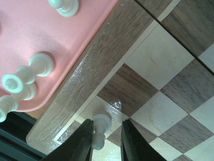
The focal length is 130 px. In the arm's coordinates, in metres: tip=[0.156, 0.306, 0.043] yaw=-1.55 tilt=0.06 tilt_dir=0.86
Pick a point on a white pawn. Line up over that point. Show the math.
White pawn: at (101, 127)
Where the gripper would land: (108, 126)
Gap right in the image ≈ -0.005 m
Gap up in the image ≈ 0.002 m
Image right, in the arm's axes = (cos(yaw), sin(yaw)) = (cos(-1.55), sin(-1.55)) = (0.021, -1.000)
Image up, in the arm's axes = (-sin(yaw), cos(yaw)) = (1.000, 0.021)
Move = gap right · image right + gap up · image up = -0.005 · (0.021, -1.000) + 0.002 · (1.000, 0.021) = (0.002, 0.005) m
Goal = tip + move = (0.156, 0.306) + (0.002, 0.005) = (0.158, 0.311) m
Distance to move = √(0.002² + 0.005²) = 0.005 m
Already lined up (within 0.02 m)? 0.005 < 0.02, so yes
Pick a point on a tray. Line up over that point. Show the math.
Tray: at (50, 30)
Where the gripper would land: (108, 126)
Gap right in the image ≈ -0.046 m
Gap up in the image ≈ 0.064 m
Image right, in the arm's axes = (cos(yaw), sin(yaw)) = (cos(-1.55), sin(-1.55)) = (0.021, -1.000)
Image up, in the arm's axes = (-sin(yaw), cos(yaw)) = (1.000, 0.021)
Move = gap right · image right + gap up · image up = -0.046 · (0.021, -1.000) + 0.064 · (1.000, 0.021) = (0.063, 0.047) m
Goal = tip + move = (0.156, 0.306) + (0.063, 0.047) = (0.219, 0.353) m
Distance to move = √(0.063² + 0.047²) = 0.079 m
Already lined up (within 0.02 m)? 0.079 ≥ 0.02, so no
